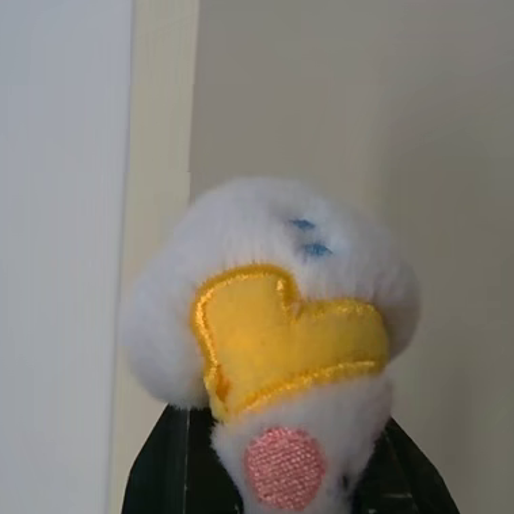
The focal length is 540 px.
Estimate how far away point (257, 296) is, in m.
0.065
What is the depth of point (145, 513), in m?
0.061
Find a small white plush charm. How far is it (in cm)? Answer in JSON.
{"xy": [273, 311], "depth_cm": 6.4}
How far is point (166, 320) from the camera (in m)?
0.071
